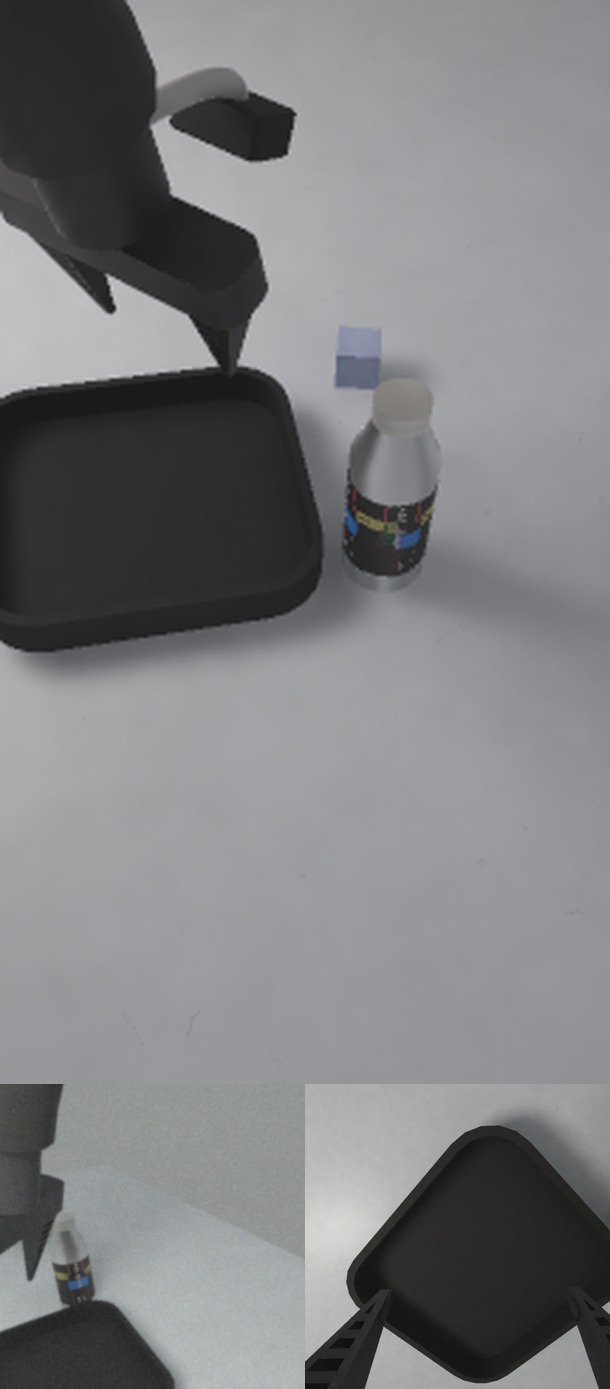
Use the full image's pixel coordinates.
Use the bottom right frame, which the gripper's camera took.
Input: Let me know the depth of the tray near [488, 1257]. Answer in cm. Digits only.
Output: 21.0
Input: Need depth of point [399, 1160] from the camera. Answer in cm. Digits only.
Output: 19.2
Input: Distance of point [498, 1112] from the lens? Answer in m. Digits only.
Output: 0.171
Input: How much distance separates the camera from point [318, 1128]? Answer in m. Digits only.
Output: 0.190
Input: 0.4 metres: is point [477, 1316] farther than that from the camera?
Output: No
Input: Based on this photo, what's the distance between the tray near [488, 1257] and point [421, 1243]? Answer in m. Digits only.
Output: 0.063
